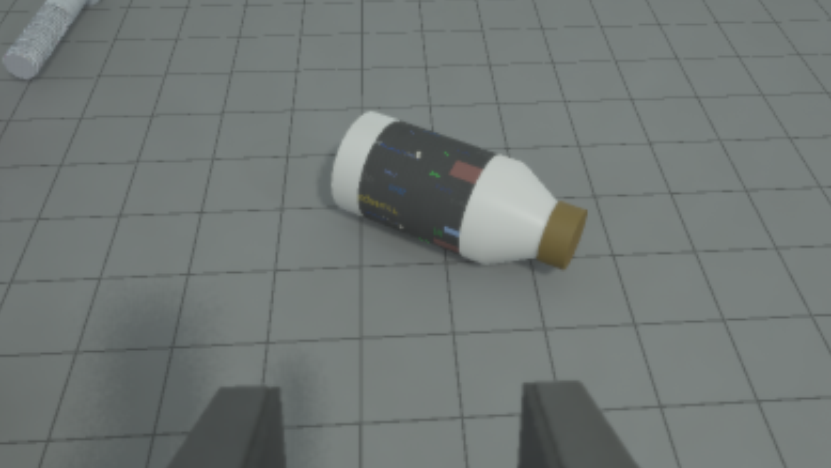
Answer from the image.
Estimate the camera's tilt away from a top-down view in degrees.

42°

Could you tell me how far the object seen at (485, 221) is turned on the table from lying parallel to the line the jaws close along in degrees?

30°

